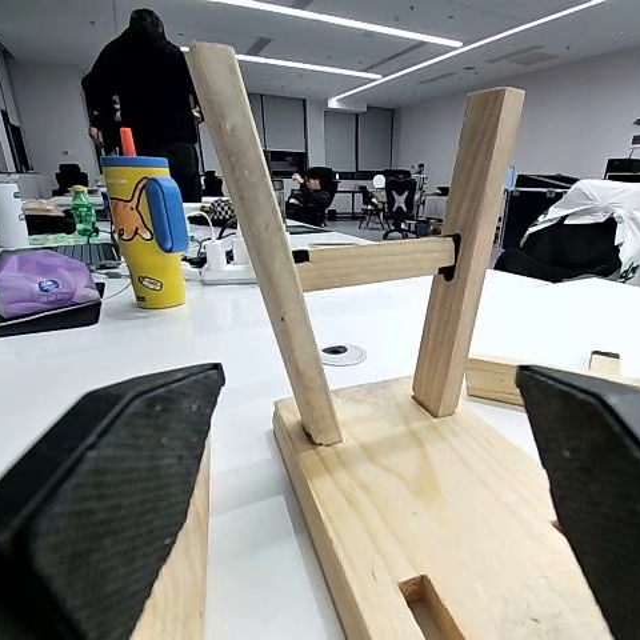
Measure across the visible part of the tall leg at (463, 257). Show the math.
Real size: about 20.2 cm
Endpoints: (433, 413), (497, 90)
Size in pixels = sqrt((497 - 433)^2 + (413 - 90)^2) = 329 px
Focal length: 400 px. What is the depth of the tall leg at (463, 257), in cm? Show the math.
Depth = focal length * real size / size in pixels = 400 * 20.2 / 329 = 24.6 cm
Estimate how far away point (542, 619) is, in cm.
15.2
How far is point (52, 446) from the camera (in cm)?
5.6
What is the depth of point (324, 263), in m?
0.232
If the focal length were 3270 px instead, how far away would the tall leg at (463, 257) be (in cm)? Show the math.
Depth = focal length * real size / size in pixels = 3270 * 20.2 / 329 = 200.8 cm
